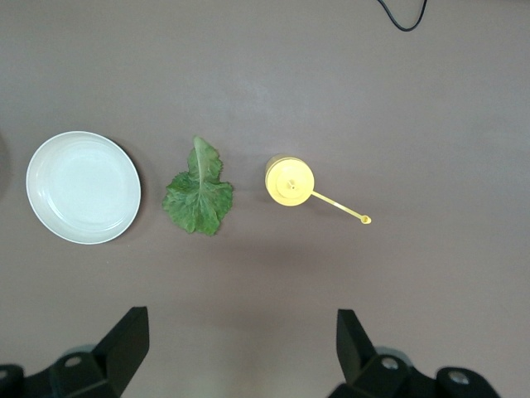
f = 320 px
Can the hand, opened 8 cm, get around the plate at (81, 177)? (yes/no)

No.

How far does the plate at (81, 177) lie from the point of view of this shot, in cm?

Looks like 56.7 cm.

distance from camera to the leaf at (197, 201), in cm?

56.3 cm from the camera.

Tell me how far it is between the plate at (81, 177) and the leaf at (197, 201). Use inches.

They're about 8.4 in apart.

